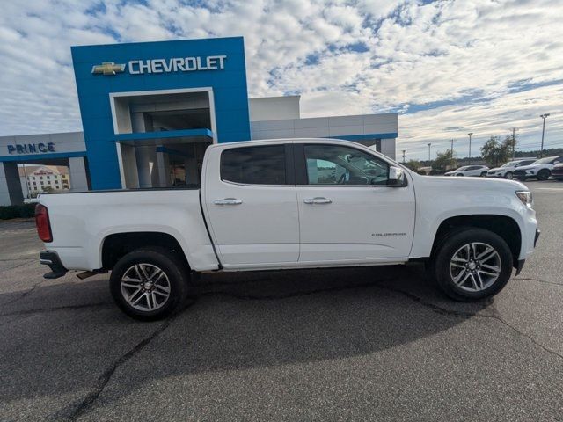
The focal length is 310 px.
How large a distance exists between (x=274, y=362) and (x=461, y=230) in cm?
269

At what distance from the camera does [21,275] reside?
19.1 feet

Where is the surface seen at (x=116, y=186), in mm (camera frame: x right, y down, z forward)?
(-8694, -1275, 16141)

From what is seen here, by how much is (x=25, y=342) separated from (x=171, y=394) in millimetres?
2075

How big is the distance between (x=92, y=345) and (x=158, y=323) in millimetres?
655

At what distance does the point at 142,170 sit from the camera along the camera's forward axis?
17859mm

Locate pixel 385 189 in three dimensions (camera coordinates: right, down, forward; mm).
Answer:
(1220, -252, 3584)

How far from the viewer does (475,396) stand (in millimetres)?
2238

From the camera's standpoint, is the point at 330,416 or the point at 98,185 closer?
the point at 330,416

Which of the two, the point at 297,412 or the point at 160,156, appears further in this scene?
the point at 160,156

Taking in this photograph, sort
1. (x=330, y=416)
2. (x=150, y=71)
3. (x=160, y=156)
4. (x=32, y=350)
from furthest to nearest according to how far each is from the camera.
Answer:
1. (x=160, y=156)
2. (x=150, y=71)
3. (x=32, y=350)
4. (x=330, y=416)

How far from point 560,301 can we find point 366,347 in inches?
102

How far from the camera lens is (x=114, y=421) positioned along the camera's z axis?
7.06 feet

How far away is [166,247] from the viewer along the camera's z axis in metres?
3.76

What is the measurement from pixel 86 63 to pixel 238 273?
602 inches

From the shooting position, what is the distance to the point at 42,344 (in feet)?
10.6

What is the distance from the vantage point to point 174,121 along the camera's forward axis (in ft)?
66.6

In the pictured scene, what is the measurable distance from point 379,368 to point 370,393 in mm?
317

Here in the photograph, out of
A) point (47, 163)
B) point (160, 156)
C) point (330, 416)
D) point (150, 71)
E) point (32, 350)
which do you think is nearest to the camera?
point (330, 416)

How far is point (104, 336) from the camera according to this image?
3309mm

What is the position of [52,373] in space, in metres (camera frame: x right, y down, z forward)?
(-2.04, 1.45, 2.73)

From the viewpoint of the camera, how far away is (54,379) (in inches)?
104

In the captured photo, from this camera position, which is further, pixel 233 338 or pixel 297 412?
pixel 233 338
